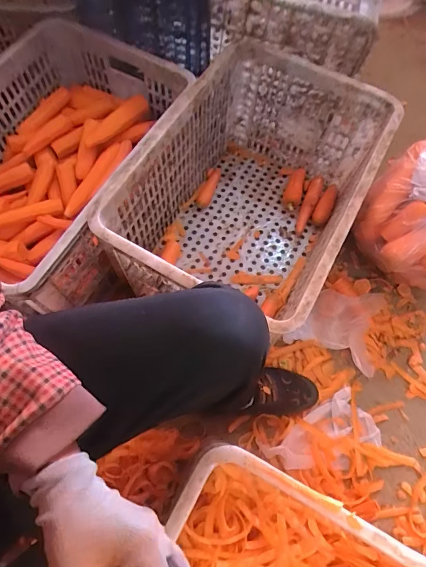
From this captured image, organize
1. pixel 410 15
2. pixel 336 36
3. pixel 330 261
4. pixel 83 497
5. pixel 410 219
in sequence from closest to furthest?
pixel 83 497 → pixel 330 261 → pixel 410 219 → pixel 336 36 → pixel 410 15

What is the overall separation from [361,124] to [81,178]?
0.566 m

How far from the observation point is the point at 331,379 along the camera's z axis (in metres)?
0.732

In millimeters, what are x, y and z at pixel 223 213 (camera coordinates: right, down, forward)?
(24, -162, 836)

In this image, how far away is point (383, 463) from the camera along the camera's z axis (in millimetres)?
662

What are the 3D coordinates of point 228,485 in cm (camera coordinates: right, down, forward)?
(2.1, 26.8, 47.9)

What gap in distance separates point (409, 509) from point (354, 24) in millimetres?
883

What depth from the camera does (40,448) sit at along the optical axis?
27.8 cm

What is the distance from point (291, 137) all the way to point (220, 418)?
609 mm

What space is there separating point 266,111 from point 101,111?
1.144 feet

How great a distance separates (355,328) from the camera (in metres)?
0.743

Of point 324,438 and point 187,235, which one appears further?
point 187,235

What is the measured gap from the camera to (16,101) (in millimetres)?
732

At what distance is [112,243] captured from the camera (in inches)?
20.60

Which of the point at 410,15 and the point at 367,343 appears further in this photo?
the point at 410,15

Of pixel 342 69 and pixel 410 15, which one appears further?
pixel 410 15

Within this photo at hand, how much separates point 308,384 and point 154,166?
48.7 cm

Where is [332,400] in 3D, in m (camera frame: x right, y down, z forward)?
(0.234, 0.229, 0.709)

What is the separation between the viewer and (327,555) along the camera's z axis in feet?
1.530

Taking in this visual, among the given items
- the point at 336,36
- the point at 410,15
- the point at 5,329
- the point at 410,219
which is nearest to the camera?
the point at 5,329

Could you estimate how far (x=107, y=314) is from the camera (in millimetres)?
354

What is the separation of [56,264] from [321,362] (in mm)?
532

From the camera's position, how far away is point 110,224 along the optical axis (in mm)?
586
